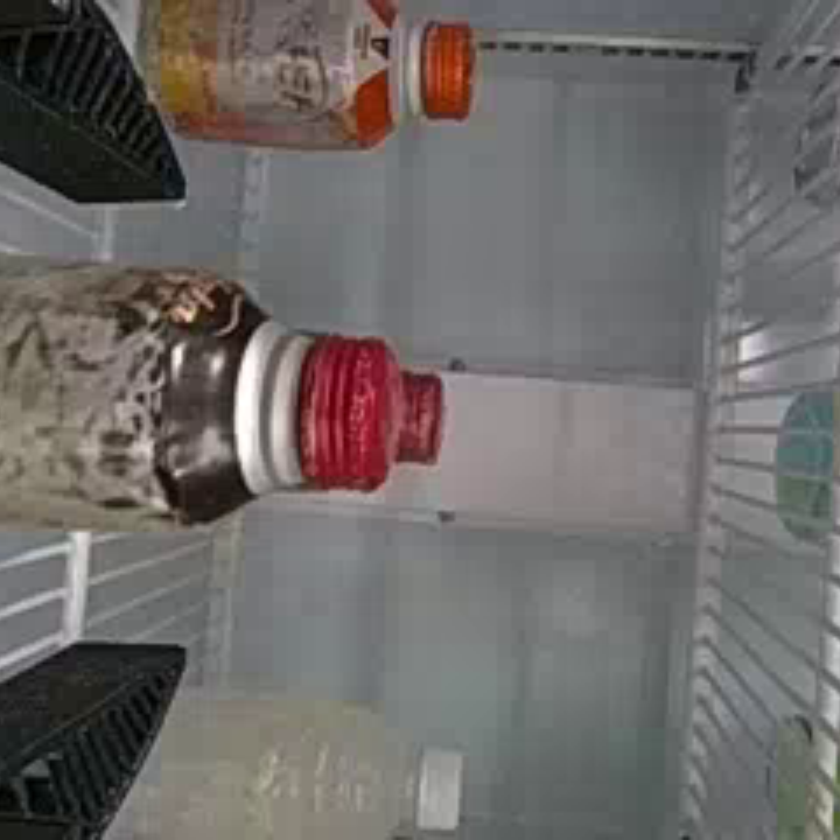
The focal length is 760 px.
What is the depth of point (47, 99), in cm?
13.3
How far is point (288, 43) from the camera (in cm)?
29.4
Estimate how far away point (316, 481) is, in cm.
18.3
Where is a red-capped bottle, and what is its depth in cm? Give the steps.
Position in the image: (71, 393)
Edge pixels: (125, 529), (145, 270)
Size in the image = sqrt((145 - 125)^2 + (529 - 270)^2) = 260 px
Physical size ≈ 6.0 cm
Distance from the camera = focal length * physical size / size in the image = 760 * 6.0 / 260 = 17.5 cm
